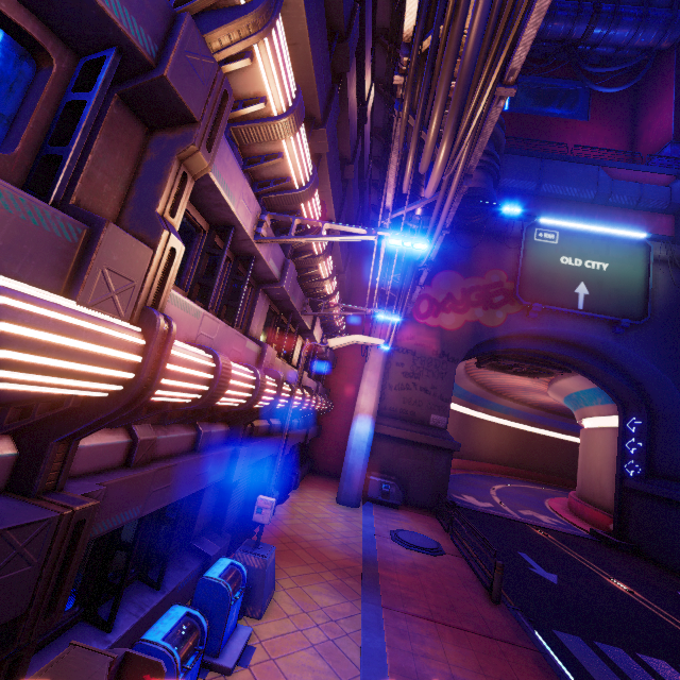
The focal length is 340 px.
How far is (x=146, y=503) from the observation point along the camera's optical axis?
4703mm

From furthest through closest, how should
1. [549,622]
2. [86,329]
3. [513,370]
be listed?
[513,370] → [549,622] → [86,329]

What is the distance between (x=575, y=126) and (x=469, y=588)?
44426 millimetres

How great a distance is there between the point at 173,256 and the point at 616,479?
30.7 m

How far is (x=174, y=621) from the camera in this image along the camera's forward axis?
4523mm

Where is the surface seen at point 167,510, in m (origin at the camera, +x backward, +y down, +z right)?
(-6.71, 3.37, -3.41)

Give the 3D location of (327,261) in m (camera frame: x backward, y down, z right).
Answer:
(-11.26, -2.59, -0.40)

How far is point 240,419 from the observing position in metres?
8.00

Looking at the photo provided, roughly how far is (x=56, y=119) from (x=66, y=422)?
8.77 ft

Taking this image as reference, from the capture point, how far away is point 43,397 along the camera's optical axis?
2.94m

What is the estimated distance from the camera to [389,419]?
2048 centimetres

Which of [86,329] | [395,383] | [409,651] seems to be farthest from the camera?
[395,383]

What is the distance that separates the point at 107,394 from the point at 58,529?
1.14 m

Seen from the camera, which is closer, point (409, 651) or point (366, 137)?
point (409, 651)

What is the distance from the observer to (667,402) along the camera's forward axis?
20.7m

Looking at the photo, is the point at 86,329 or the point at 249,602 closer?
the point at 86,329

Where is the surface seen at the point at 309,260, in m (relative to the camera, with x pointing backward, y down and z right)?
(-10.57, -2.46, -0.94)

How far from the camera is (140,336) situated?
3207 millimetres

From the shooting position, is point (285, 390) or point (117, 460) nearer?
point (117, 460)

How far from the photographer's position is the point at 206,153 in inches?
150

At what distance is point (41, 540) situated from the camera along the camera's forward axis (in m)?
2.75

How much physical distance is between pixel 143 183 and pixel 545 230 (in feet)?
79.9

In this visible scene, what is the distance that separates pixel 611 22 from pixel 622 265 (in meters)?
27.7
